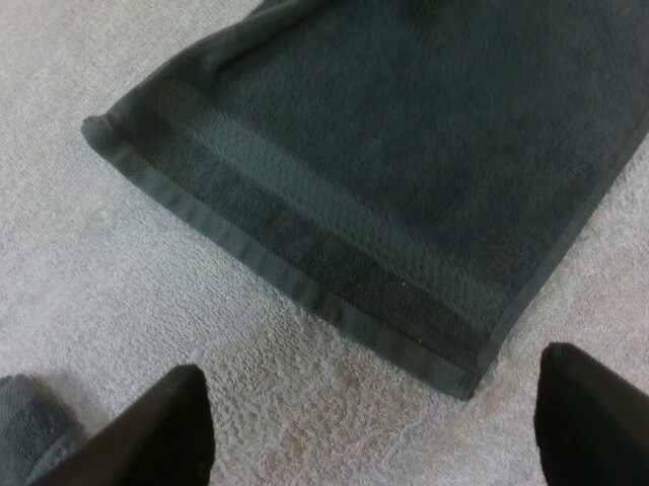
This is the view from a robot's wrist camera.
the white mat near (123, 263) depth from viewpoint = 35.1 centimeters
the spot at (494, 172) depth = 33.1 centimeters
Distance (the spot at (494, 172), the white mat near (123, 263)) = 21.2 centimeters
